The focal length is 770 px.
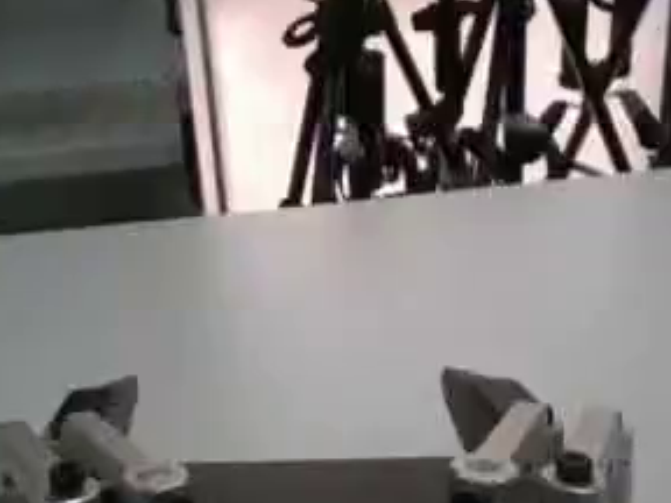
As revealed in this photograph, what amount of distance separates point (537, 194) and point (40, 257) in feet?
1.168

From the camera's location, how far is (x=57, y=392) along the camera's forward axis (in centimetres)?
36.5

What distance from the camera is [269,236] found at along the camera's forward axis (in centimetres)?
53.3

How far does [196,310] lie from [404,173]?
2.618ft

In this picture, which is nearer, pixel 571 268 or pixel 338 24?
pixel 571 268

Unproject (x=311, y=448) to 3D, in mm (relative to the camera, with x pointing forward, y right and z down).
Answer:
(320, -11, 81)

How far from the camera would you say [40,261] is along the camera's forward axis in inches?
20.14

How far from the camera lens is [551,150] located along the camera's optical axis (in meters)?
1.304

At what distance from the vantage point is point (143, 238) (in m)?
0.541

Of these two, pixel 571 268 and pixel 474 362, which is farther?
pixel 571 268

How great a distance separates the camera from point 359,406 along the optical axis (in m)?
0.344

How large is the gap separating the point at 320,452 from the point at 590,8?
1250mm

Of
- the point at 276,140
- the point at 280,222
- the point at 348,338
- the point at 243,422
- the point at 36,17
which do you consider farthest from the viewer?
the point at 276,140

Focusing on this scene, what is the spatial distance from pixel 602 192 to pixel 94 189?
1.019 meters

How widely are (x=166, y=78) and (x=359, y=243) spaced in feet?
3.099

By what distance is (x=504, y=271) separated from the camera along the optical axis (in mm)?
460

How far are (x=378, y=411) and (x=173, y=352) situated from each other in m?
0.116

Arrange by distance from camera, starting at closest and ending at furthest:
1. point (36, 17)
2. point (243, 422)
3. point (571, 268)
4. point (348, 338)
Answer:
point (243, 422), point (348, 338), point (571, 268), point (36, 17)

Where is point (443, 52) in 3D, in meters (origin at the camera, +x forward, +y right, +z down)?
(1.159, 0.159, -0.297)

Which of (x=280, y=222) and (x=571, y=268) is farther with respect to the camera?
(x=280, y=222)

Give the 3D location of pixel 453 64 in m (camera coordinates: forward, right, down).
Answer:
(1.170, 0.174, -0.282)

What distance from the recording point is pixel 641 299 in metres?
0.421

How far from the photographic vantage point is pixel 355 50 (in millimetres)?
1045
